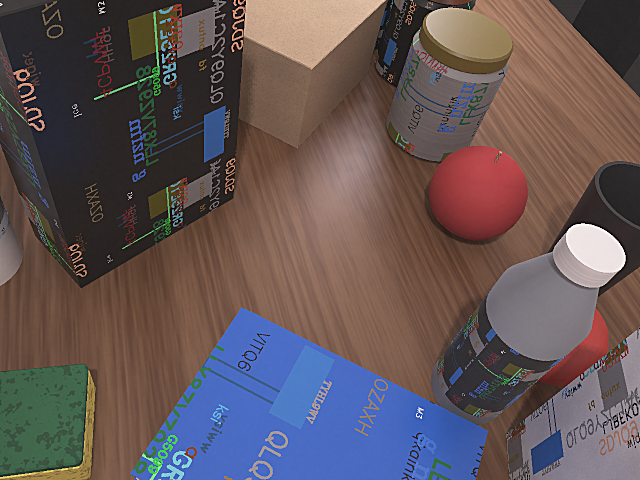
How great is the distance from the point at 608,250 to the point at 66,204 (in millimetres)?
302

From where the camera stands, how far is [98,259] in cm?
39.1

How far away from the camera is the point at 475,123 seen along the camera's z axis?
1.687 ft

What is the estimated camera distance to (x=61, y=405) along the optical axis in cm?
31.4

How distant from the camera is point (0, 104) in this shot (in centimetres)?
29.9

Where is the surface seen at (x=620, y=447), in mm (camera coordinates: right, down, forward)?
(142, 98, 261)

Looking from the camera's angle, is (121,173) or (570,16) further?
(570,16)

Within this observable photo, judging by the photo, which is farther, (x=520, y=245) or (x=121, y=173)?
(x=520, y=245)

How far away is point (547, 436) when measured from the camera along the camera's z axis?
32.9 centimetres

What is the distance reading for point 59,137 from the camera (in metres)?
0.299

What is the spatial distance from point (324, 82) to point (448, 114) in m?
0.115

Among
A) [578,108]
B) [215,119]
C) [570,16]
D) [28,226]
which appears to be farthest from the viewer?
[570,16]

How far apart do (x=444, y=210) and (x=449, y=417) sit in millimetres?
169

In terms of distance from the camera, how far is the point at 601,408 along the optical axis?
11.12 inches

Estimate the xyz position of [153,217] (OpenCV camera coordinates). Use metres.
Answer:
(-0.123, -0.017, 0.408)

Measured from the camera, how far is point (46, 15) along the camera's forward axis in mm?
250

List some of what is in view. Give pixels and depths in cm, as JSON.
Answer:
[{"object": "book", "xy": [303, 419], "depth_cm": 35.0}, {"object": "bottle", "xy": [526, 325], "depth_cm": 29.3}]

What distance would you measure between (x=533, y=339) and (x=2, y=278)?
13.75 inches
